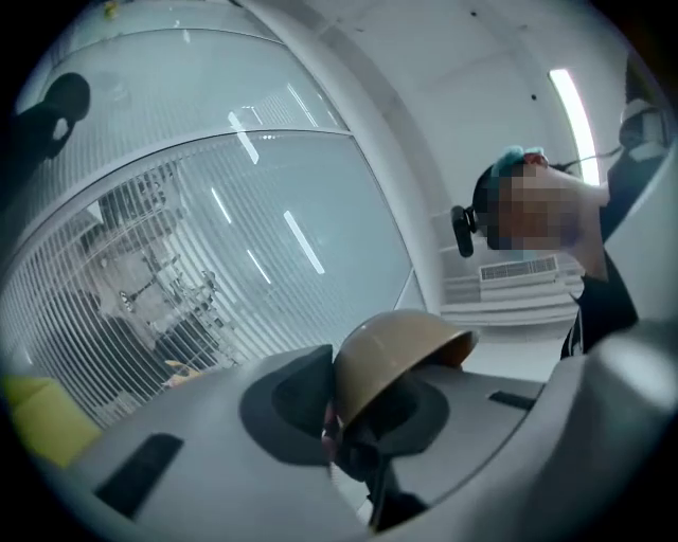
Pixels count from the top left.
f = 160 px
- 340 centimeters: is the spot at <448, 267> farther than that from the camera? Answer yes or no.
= no
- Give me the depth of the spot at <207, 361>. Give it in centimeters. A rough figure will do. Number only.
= 30
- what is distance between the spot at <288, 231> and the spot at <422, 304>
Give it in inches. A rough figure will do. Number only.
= 48
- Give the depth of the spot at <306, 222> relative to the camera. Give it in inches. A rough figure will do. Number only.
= 22
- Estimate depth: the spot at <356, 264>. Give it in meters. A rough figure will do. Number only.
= 0.71
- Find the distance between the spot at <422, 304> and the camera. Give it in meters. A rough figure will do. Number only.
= 1.25
